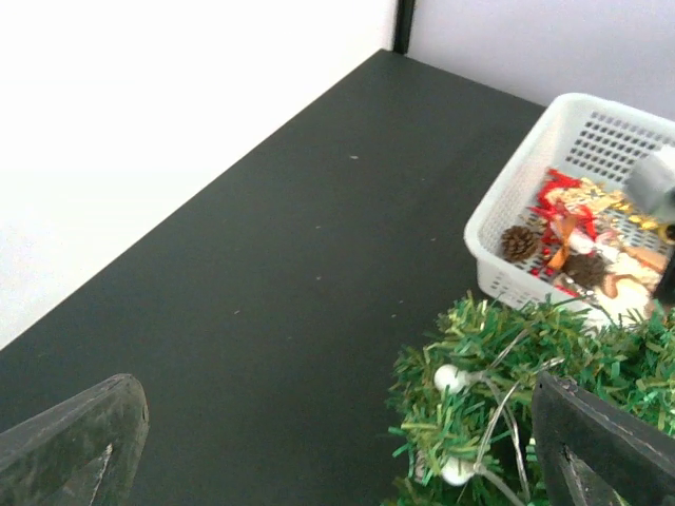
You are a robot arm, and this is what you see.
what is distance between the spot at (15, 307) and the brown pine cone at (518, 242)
Approximately 57.9 centimetres
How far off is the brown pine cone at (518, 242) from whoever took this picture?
Approximately 50.1 centimetres
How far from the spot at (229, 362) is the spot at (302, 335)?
Approximately 8.4 centimetres
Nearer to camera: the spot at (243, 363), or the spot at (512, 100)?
The spot at (243, 363)
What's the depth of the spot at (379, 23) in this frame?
Approximately 79.1 centimetres
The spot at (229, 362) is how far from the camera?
Approximately 45.1 centimetres
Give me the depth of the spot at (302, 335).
Approximately 47.0 centimetres
